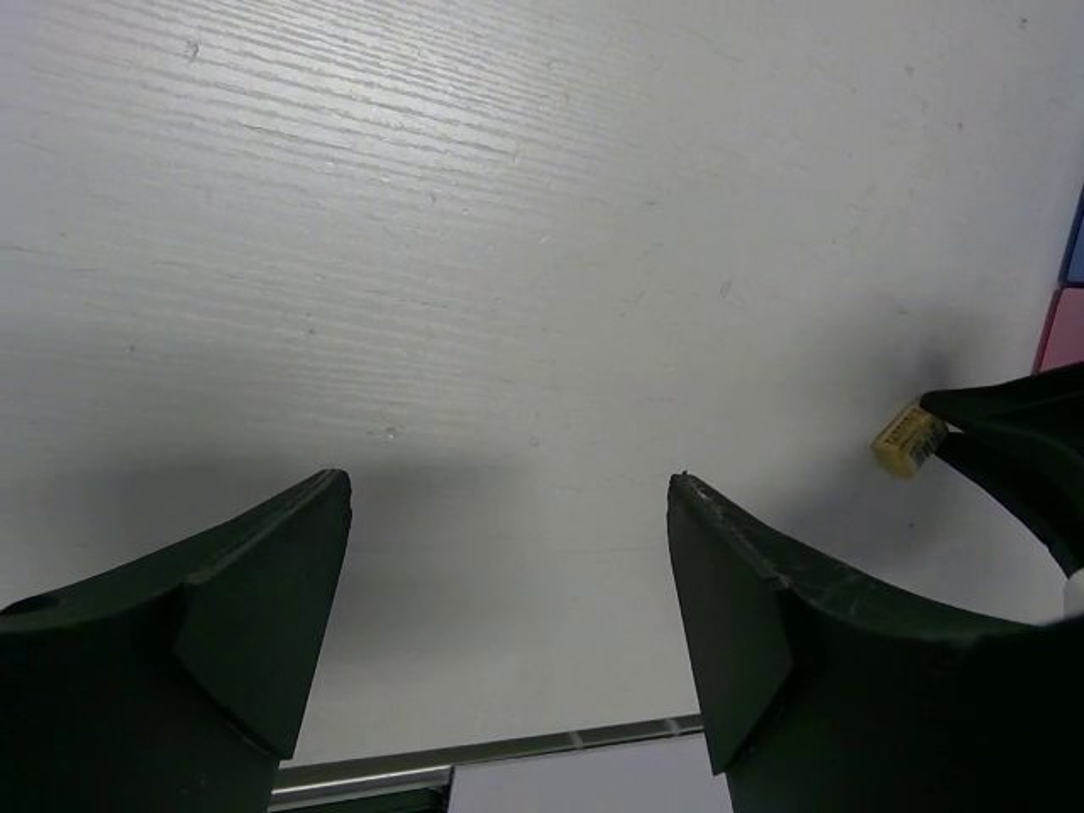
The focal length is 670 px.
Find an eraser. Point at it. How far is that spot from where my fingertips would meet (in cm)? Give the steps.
Where the fingertips would meet: pixel (505, 487), depth ≈ 14.9 cm
Eraser: pixel (908, 437), depth ≈ 31.4 cm
Forward = object depth - fingertip depth = 31.4 - 14.9 = 16.5 cm
Right of the fingertips ≈ 18.6 cm
Down from the fingertips ≈ -0.5 cm
Total distance = √(forward² + right² + down²) = √(16.5² + 18.6² + (-0.5)²) = 24.9 cm
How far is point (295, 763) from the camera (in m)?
0.25
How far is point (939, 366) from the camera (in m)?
0.33
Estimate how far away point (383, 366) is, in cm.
22.0
